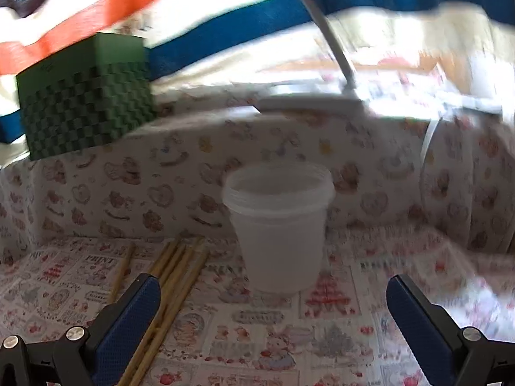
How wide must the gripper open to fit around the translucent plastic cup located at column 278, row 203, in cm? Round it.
8
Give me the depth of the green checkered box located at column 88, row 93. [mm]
236
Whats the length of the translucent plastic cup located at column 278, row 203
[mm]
131
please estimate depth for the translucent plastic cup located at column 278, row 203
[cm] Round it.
20
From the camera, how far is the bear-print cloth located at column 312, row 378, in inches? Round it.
6
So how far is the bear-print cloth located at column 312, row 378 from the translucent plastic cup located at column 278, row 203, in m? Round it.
0.13
